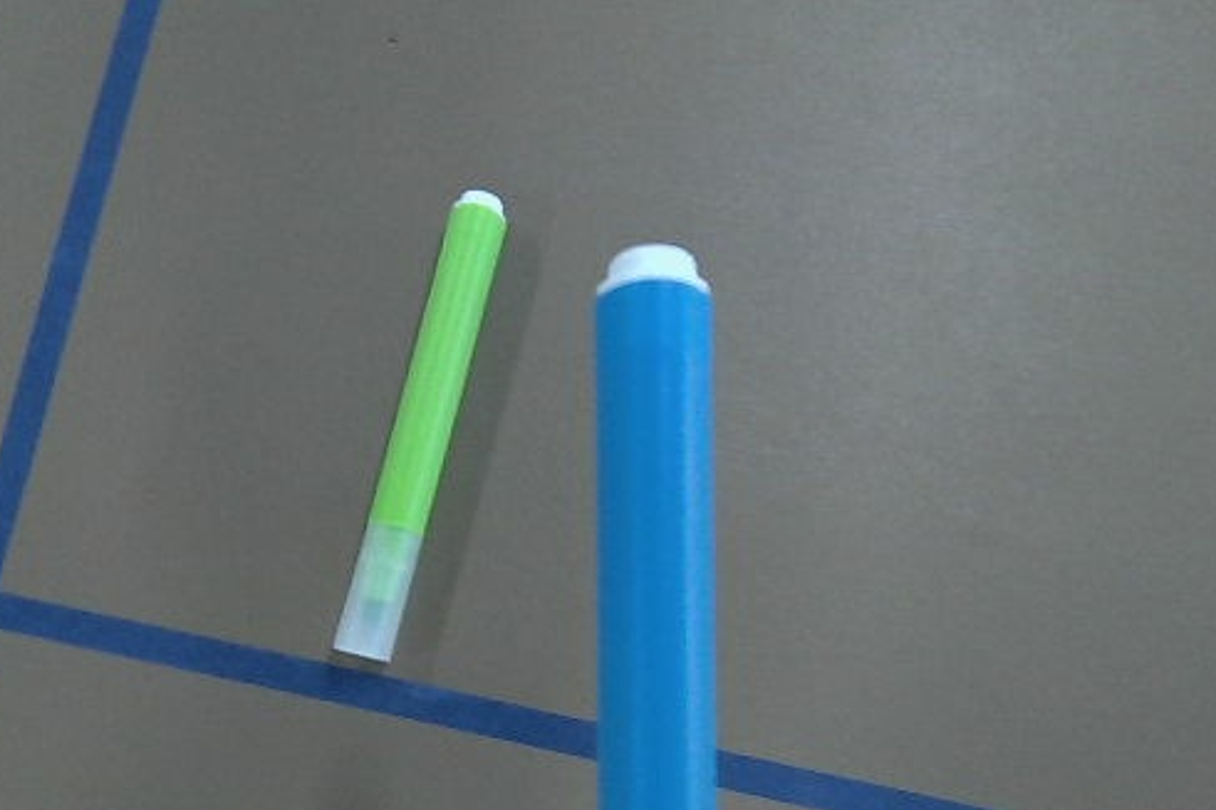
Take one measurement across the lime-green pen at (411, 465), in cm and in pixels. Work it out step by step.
Actual span ≈ 12.9 cm
Edge pixels: (361, 654), (486, 192)
Apparent span = √((486 - 361)² + (654 - 192)²) = 479 px
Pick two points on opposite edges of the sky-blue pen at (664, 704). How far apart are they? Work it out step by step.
Actual span ≈ 1.4 cm
Edge pixels: (599, 705), (713, 704)
Apparent span = √((713 - 599)² + (705 - 704)²) = 114 px
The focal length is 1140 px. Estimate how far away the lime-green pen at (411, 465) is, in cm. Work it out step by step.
Distance from the camera = focal length · actual span / apparent span = 1140 · 12.9 / 479 = 30.7 cm
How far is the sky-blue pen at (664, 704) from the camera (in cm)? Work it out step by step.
Distance from the camera = focal length · actual span / apparent span = 1140 · 1.4 / 114 = 14.0 cm
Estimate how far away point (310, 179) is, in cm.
32.6
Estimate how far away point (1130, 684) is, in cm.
30.7
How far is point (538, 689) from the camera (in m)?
0.31
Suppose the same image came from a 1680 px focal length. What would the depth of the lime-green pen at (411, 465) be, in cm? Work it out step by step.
Distance from the camera = focal length · actual span / apparent span = 1680 · 12.9 / 479 = 45.2 cm
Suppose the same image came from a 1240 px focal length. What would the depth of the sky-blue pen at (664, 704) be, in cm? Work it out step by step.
Distance from the camera = focal length · actual span / apparent span = 1240 · 1.4 / 114 = 15.2 cm
